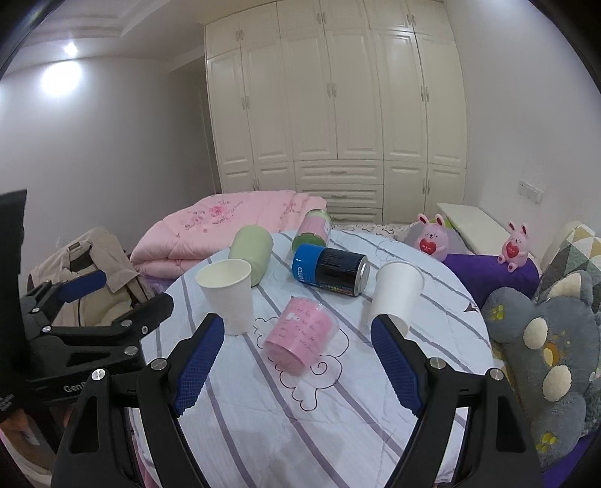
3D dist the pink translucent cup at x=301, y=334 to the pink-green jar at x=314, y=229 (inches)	9.6
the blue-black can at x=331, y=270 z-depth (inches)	13.2
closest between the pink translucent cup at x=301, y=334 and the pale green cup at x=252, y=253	pink translucent cup
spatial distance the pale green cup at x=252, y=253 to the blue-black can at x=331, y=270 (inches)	5.3
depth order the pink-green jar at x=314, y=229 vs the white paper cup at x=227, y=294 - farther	pink-green jar
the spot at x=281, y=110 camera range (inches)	68.3
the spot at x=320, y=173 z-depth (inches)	76.6
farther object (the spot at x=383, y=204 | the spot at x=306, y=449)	spot at x=383, y=204
